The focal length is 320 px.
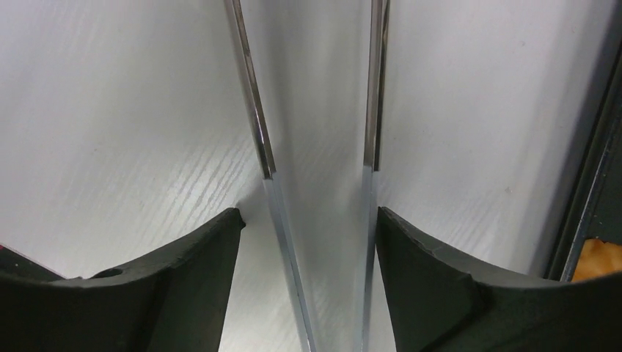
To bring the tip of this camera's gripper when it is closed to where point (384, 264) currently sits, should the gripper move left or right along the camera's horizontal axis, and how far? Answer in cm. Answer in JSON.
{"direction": "right", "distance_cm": 3.2}

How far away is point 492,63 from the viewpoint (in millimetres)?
144

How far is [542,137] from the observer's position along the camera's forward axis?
0.15 m

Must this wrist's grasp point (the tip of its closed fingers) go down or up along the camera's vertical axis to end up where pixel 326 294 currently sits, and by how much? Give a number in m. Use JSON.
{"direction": "down", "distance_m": 0.042}

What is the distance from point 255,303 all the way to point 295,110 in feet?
0.32

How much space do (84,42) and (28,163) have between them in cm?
6.4

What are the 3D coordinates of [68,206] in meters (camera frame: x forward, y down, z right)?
(0.153, 0.014, -0.118)

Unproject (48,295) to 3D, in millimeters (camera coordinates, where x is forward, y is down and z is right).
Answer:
(44, 17, -37)

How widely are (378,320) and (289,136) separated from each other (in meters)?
0.10

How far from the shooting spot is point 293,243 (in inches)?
6.13

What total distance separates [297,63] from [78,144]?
0.361 feet

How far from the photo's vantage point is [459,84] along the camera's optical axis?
0.477 ft

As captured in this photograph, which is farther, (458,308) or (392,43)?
(392,43)

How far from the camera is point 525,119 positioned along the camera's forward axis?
0.484 ft

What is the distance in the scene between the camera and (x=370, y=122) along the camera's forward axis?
148 mm

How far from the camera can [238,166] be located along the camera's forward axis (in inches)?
5.93

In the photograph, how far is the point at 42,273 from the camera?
159mm

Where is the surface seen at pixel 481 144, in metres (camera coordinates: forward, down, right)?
(0.149, -0.016, 0.081)

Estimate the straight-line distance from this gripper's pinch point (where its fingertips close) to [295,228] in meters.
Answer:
0.01

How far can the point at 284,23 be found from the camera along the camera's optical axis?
0.465 ft

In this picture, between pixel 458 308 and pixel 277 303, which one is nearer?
pixel 458 308

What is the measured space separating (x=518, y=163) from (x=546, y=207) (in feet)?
0.09

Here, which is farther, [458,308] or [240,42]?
[240,42]

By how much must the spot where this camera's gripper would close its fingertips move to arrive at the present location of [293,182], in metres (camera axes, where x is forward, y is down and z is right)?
(0.002, -0.014, -0.006)

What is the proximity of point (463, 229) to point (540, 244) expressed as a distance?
0.132 ft
